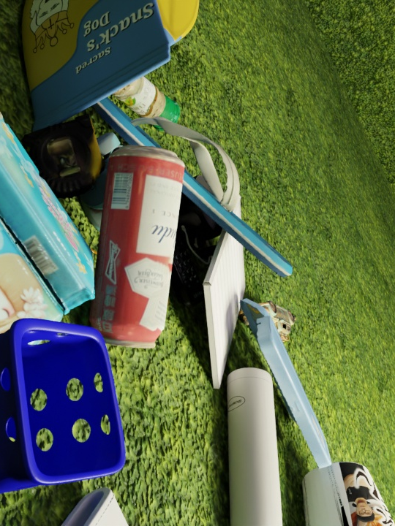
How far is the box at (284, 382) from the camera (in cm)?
83.7
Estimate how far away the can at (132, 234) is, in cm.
58.5
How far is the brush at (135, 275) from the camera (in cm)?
66.4
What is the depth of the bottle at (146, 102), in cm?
80.5
